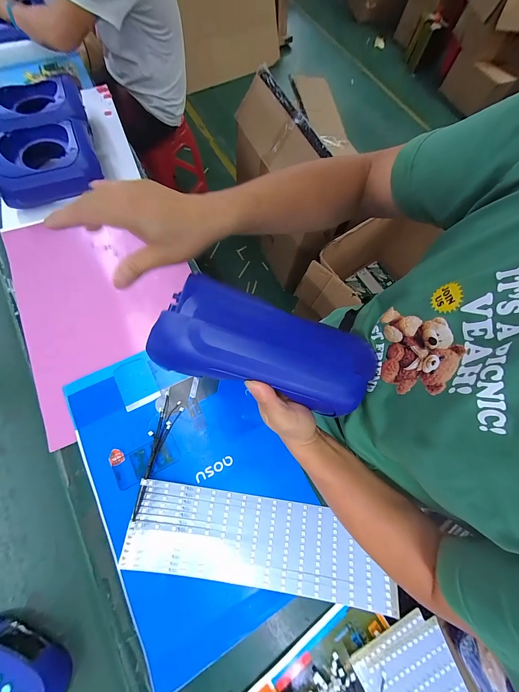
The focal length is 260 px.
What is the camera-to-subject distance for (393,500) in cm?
28.5

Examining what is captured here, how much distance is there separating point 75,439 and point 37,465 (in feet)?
0.230

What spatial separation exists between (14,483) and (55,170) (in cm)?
62.7

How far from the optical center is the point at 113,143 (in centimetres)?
71.1

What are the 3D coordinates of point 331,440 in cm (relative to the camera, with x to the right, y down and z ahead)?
(8.4, 11.0, 30.4)

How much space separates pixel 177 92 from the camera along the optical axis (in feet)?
3.176

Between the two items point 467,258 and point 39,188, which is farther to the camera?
point 39,188

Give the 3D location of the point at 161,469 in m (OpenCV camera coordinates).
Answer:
(-0.177, 0.222, 0.469)

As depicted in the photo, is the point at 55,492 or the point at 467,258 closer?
the point at 467,258

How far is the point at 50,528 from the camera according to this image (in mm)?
439

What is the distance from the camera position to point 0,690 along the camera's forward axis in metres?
0.343

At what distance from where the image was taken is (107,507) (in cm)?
44.8

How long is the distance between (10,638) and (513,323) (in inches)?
27.83

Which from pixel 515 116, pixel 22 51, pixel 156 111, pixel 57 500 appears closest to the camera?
pixel 515 116

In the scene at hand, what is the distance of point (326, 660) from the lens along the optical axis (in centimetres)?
40.1

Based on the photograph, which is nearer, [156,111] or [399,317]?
[399,317]

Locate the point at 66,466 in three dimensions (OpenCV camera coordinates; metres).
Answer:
(-0.343, 0.214, 0.464)

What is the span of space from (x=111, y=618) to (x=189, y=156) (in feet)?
5.396

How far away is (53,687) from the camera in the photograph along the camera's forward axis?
1.167 feet

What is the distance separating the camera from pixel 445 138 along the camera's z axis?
240mm

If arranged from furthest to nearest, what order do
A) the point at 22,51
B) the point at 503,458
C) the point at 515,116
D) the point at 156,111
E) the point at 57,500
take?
the point at 156,111
the point at 22,51
the point at 57,500
the point at 515,116
the point at 503,458

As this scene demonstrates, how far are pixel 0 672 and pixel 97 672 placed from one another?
121 mm

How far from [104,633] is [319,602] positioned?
13.25 inches
